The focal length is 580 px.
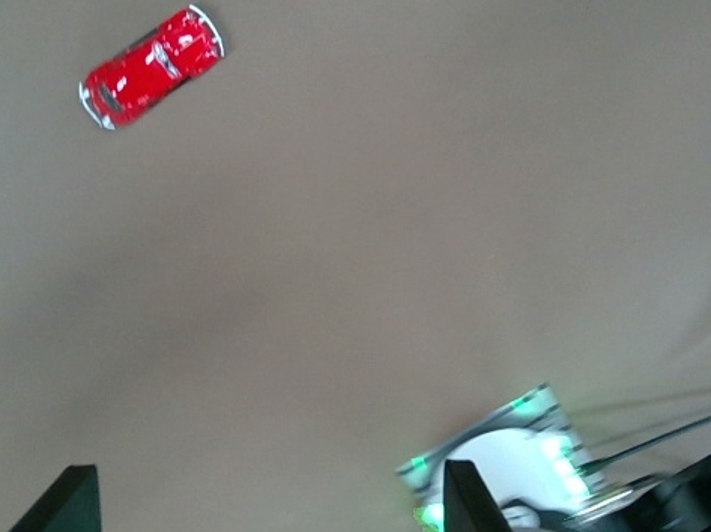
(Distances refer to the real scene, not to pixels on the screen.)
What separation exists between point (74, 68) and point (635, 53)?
469mm

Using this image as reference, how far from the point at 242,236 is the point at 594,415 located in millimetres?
458

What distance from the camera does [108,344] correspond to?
526mm

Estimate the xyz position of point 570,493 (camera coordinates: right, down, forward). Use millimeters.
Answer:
(232, 248, 655)

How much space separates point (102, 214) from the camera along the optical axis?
18.81 inches

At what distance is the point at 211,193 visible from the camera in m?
0.491

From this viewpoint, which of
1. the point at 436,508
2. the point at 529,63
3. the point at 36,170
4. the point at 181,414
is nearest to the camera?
the point at 36,170

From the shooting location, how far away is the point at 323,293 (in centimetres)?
55.3

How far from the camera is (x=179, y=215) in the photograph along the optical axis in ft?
1.618

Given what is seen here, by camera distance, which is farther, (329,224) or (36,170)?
(329,224)

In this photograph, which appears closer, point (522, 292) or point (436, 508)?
point (522, 292)

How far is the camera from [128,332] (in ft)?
1.725

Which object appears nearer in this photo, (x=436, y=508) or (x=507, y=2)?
(x=507, y=2)

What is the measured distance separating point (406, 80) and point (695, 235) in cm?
34.9

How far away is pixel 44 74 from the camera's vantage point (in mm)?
425

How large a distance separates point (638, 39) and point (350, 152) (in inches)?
10.49

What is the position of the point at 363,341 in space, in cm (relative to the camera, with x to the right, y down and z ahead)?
(0.6, 7.5, 58.3)

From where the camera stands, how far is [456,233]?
555 millimetres

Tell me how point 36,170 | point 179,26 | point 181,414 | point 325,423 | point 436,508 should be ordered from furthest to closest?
point 436,508
point 325,423
point 181,414
point 36,170
point 179,26

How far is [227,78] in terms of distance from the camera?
45.7 centimetres

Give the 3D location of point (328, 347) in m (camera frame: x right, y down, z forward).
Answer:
(-0.028, 0.081, 0.578)

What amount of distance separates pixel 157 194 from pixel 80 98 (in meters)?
0.096

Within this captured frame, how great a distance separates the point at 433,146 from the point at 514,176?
0.085 metres
